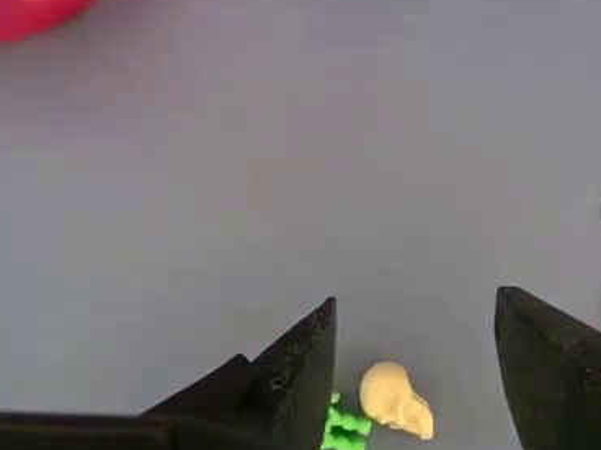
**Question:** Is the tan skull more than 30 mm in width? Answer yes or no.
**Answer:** no

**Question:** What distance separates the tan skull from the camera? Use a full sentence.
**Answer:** The tan skull is at a depth of 143 mm.

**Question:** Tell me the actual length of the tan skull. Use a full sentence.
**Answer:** Measured end to end, the tan skull is approximately 20 mm.

